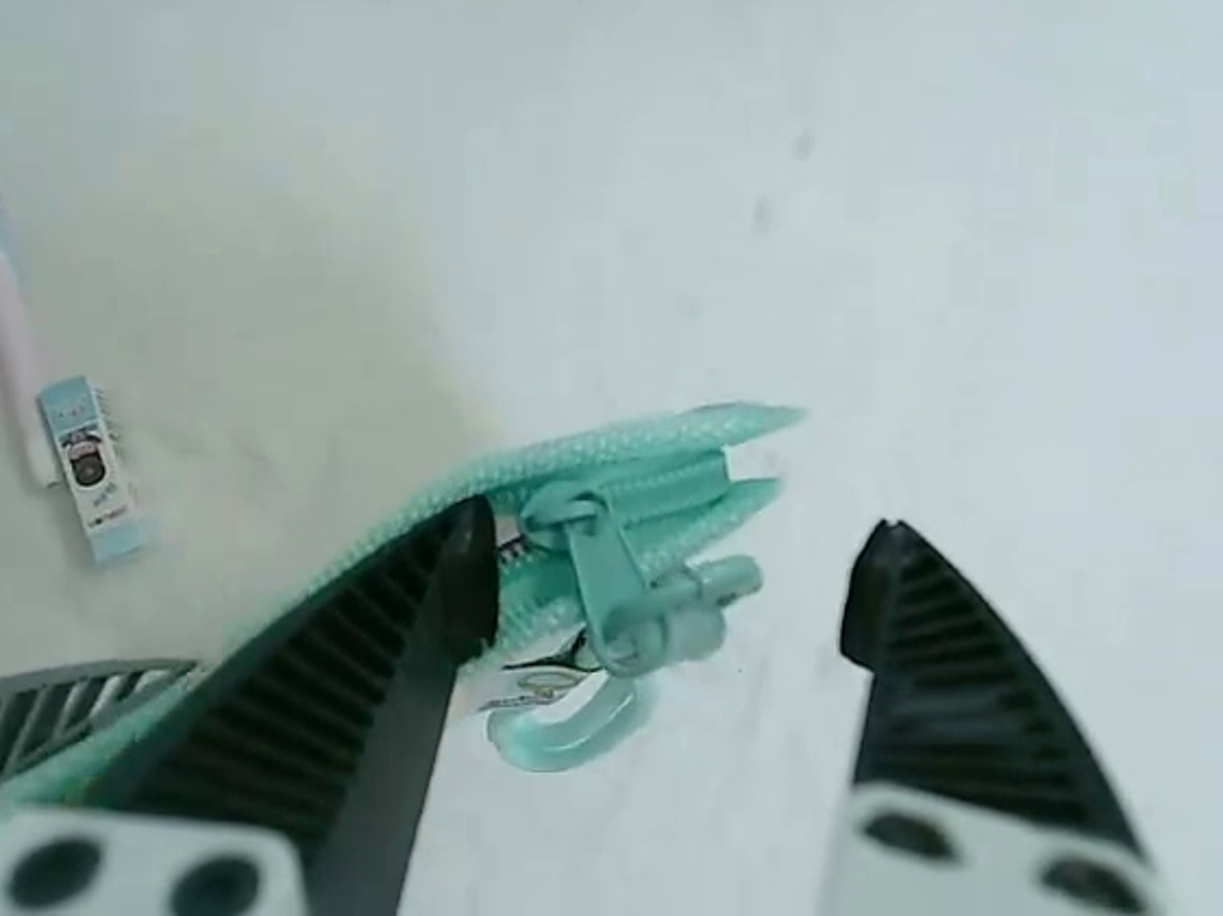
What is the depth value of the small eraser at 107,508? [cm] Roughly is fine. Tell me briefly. The distance between the lens and the small eraser at 107,508 is 31 centimetres.
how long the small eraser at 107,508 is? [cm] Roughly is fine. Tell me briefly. The actual length of the small eraser at 107,508 is close to 6 centimetres.
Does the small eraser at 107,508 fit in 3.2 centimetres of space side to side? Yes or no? Yes
